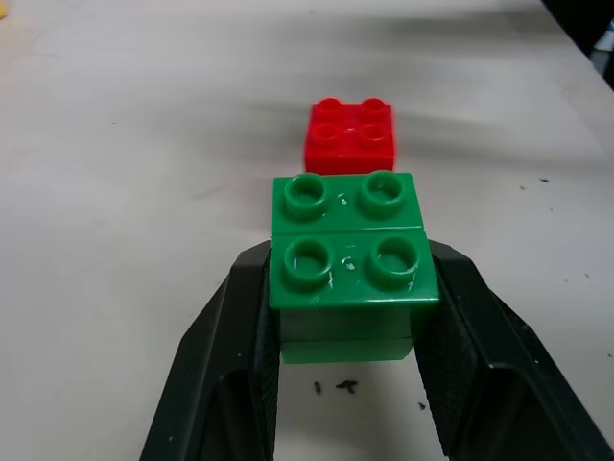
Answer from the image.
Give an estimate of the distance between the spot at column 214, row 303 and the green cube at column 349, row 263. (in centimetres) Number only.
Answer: 2.7
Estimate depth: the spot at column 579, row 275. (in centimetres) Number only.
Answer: 13.2
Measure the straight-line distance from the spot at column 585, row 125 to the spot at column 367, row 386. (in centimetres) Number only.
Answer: 18.2
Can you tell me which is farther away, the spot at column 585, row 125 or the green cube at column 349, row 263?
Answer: spot at column 585, row 125
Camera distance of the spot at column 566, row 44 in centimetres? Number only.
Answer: 24.4
